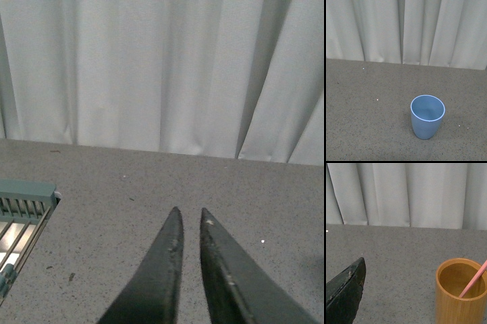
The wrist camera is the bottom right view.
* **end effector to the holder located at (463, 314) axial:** 9.3 cm
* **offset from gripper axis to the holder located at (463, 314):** Right: 4.4 cm / down: 18.3 cm
